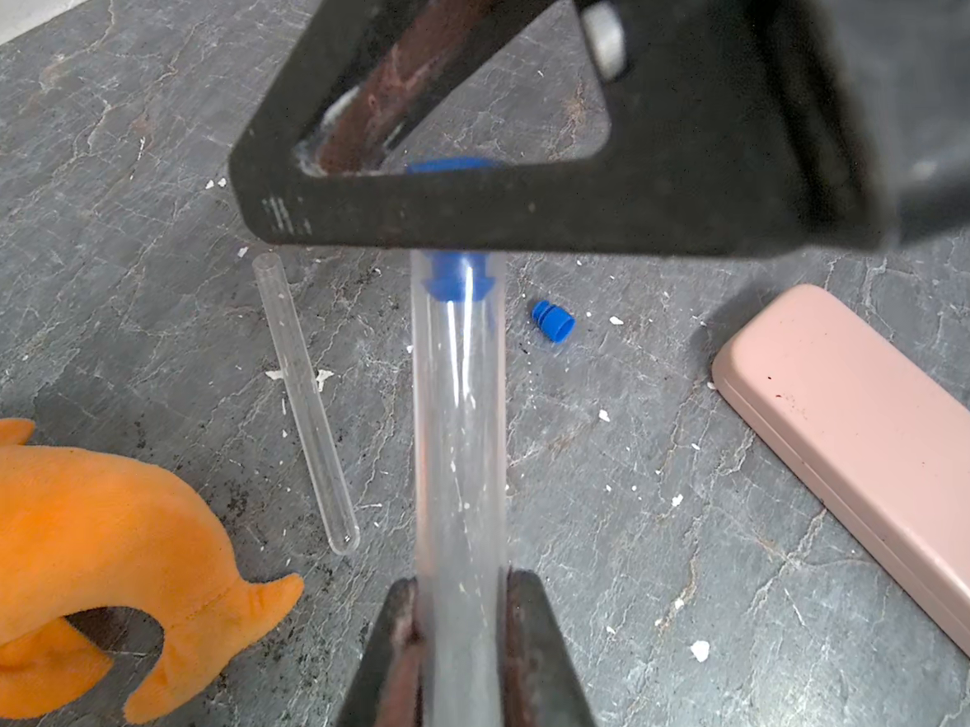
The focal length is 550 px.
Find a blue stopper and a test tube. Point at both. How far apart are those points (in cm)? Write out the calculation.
Blue stopper: pixel (551, 317), depth ≈ 28.5 cm
Test tube: pixel (337, 513), depth ≈ 24.6 cm
Gap across the image ≈ 12.9 cm
Depth gap = 28.5 − 24.6 = 3.9 cm
Straight-line distance = √(gap across the image² + depth gap²) = √(12.9² + 3.9²) = 13.5 cm
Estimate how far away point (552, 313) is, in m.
0.28
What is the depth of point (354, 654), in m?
0.23
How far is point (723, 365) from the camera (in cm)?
26.7
